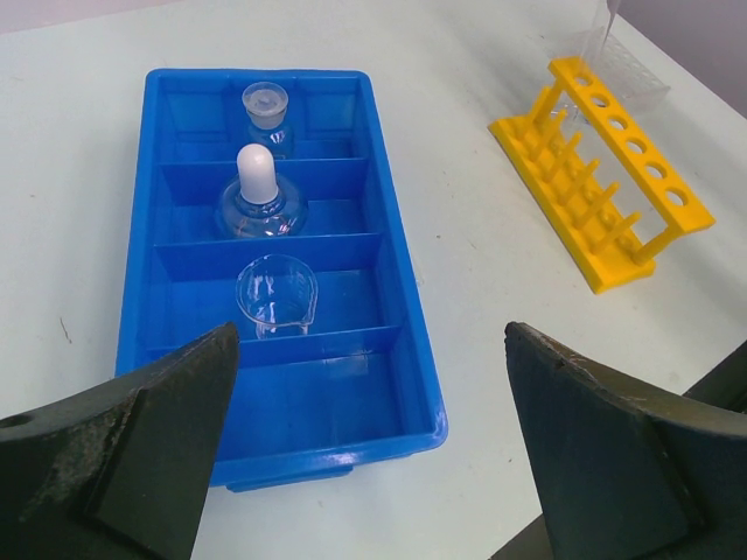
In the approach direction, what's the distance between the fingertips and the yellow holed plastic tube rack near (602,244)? 23.6 cm
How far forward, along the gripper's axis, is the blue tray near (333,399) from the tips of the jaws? 7.6 cm
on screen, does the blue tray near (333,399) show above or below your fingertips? below
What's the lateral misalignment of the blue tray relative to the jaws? left 3.3 cm
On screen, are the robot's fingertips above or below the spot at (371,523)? above
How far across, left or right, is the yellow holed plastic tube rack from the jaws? right 22.8 cm
